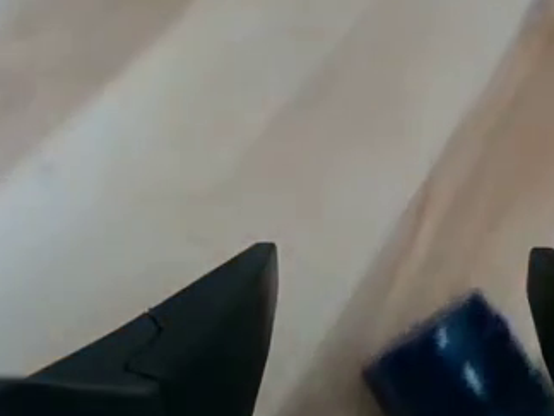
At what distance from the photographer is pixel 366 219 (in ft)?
0.478

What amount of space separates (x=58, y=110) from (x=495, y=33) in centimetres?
13.9

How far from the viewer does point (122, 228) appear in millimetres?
146

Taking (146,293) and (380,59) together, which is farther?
(380,59)

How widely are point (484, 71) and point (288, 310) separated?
3.93 inches

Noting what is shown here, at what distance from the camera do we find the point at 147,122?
16.2 cm

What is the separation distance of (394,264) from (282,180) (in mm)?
37

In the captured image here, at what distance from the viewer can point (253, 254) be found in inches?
4.02

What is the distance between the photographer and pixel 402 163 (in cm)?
15.4

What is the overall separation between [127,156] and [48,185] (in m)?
0.021

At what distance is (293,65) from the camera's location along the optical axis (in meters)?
0.172

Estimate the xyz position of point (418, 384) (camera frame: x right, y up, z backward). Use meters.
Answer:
(0.026, -0.032, -0.101)

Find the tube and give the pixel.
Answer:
(464, 374)

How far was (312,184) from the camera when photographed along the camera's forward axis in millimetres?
151

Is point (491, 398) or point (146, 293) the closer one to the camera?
point (491, 398)

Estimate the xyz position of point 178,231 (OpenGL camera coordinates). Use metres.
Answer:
(-0.024, -0.006, -0.145)

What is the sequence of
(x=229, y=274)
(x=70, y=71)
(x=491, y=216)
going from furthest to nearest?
1. (x=70, y=71)
2. (x=491, y=216)
3. (x=229, y=274)

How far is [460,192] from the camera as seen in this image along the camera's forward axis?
0.149 metres
